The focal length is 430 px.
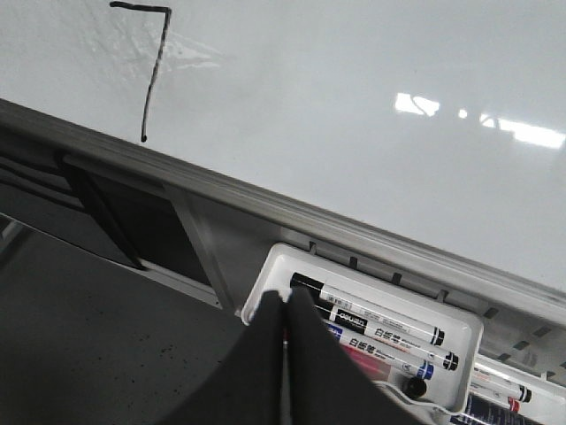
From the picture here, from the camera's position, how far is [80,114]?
0.320 meters

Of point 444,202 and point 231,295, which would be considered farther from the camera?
point 231,295

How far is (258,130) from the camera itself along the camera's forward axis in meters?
0.273

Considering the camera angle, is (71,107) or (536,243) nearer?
(536,243)

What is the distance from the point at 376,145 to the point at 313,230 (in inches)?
2.60

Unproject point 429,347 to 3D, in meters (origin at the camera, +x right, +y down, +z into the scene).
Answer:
(0.122, 0.123, 0.372)

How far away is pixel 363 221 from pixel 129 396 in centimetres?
95.3

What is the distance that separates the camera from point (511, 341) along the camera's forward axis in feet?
1.289

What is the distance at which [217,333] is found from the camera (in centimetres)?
107.7

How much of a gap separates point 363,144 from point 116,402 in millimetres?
998

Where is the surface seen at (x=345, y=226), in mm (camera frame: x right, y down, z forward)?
(37, 14, 269)

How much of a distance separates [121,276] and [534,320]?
1.096 meters

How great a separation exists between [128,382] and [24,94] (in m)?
0.871

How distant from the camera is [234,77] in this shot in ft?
0.884

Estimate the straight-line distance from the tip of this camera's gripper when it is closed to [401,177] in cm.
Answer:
15.4

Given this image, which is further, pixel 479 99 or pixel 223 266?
pixel 223 266

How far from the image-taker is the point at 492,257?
243mm

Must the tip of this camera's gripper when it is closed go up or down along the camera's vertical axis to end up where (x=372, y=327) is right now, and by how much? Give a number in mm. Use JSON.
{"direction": "down", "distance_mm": 77}

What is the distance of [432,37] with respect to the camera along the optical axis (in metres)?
0.225

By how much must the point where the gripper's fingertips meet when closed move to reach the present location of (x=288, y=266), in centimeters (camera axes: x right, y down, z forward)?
(0.1, 2.9, 30.2)

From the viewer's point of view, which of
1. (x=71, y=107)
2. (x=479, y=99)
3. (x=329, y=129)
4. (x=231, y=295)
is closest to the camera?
(x=479, y=99)

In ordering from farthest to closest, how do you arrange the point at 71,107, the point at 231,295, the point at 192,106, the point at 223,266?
the point at 231,295, the point at 223,266, the point at 71,107, the point at 192,106

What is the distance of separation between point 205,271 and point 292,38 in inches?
14.78

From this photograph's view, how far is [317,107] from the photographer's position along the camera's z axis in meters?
0.255

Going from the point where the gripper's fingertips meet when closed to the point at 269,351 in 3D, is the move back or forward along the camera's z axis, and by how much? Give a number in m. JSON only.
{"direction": "back", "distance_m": 0.034}

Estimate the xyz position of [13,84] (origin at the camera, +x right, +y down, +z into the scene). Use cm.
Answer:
(-20.9, -9.1, 33.5)

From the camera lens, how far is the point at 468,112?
0.228 metres
